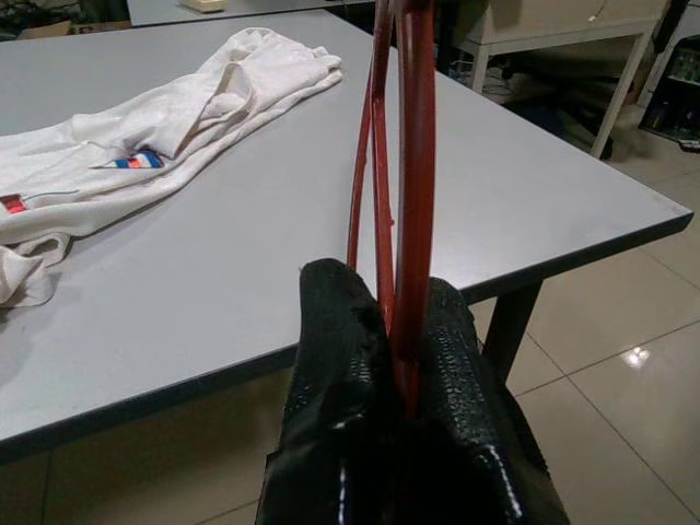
The spot at pixel [294, 222] is at a depth of 30.4 cm.
The camera is separated from the spot at pixel [579, 387] by 100.1 cm.
Between the spot at pixel [101, 424] and the spot at pixel [575, 218], the lens is nearest to the spot at pixel [101, 424].
The spot at pixel [160, 313] has a depth from the camera of 24.1 cm.
The vector from the spot at pixel [579, 387] to the spot at pixel [160, 313] has a length of 102.1 cm.
The spot at pixel [602, 34] has a depth from the camera of 104.3 cm.
